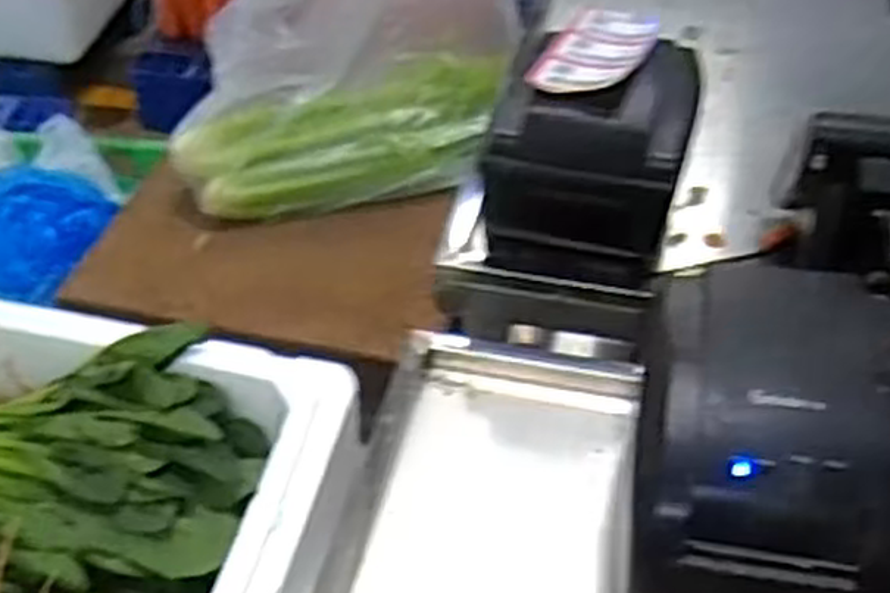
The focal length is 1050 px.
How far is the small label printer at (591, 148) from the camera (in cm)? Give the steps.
Edge pixels: (557, 31), (558, 277)
Real size ≈ 20.1 cm
Size in the image = √((558 − 557)² + (277 − 31)²) = 246 px
Distance = focal length × real size / size in the image = 1050 × 20.1 / 246 = 85.8 cm
